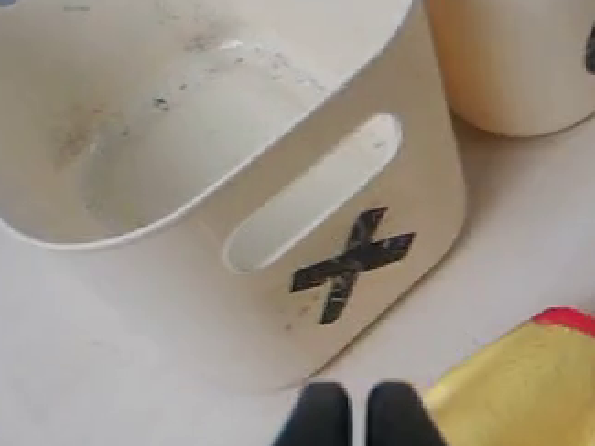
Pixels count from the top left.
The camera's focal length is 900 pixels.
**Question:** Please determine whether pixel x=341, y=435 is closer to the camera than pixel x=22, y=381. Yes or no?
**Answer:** yes

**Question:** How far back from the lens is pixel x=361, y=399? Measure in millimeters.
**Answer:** Estimated at 387 millimetres.

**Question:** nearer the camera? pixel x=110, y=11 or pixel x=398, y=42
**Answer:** Pixel x=398, y=42 is closer to the camera.

